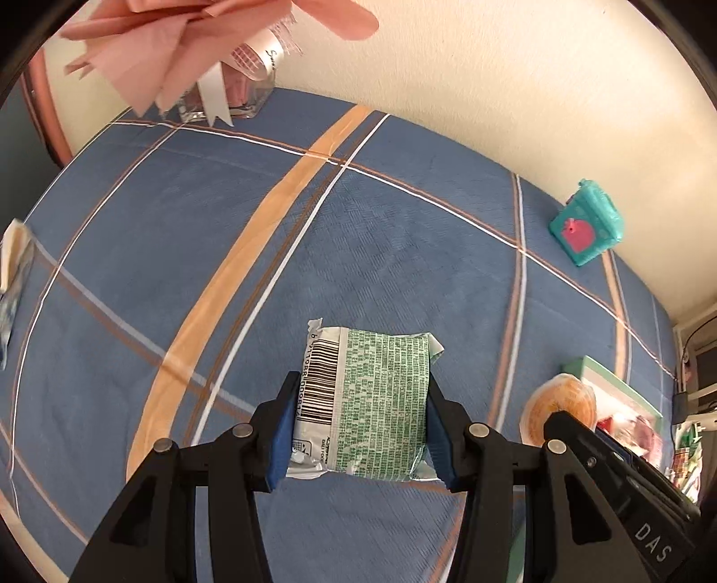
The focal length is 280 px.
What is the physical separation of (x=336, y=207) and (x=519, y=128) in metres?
0.312

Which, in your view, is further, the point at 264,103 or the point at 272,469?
the point at 264,103

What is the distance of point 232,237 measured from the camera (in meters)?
0.196

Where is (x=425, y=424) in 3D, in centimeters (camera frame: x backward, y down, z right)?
(-9.7, 4.4, 2.6)

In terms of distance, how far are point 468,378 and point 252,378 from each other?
0.498ft

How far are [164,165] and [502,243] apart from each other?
0.368 metres

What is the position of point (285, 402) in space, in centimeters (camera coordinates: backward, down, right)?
(-9.2, 3.3, -2.5)

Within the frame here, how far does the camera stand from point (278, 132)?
10.06 inches

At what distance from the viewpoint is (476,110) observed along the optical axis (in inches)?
11.45

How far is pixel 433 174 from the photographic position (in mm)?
265

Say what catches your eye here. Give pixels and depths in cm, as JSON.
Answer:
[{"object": "blue plaid tablecloth", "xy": [381, 251], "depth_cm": 21.4}]

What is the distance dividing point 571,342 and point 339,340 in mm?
254

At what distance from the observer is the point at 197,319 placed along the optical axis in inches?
6.65

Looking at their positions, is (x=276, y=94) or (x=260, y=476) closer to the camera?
(x=260, y=476)

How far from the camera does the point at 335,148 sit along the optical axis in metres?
0.256

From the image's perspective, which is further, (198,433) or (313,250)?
(313,250)

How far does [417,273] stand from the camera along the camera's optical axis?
213mm

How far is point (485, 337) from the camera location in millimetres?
204
